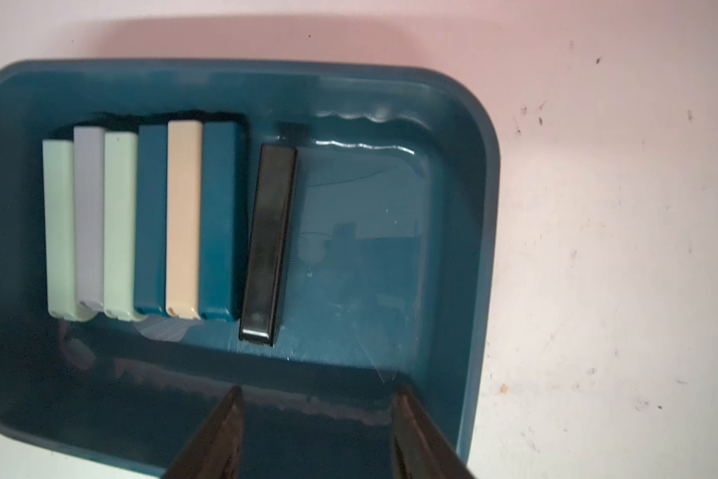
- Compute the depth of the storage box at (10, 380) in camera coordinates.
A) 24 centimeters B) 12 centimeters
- A
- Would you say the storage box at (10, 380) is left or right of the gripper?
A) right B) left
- B
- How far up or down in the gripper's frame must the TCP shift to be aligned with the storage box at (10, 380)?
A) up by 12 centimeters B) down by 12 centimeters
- B
